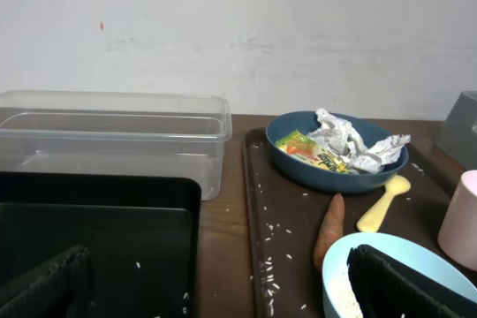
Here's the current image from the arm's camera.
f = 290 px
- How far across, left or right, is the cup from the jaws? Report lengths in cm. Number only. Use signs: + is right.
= 24.2
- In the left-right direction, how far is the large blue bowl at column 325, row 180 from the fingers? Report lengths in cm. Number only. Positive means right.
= 13.4
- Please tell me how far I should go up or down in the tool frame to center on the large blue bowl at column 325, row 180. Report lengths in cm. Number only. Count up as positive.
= -11.3
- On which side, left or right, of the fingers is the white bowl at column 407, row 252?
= right
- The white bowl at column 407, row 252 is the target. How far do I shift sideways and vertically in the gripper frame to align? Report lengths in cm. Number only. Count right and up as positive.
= [16.9, -11.5]
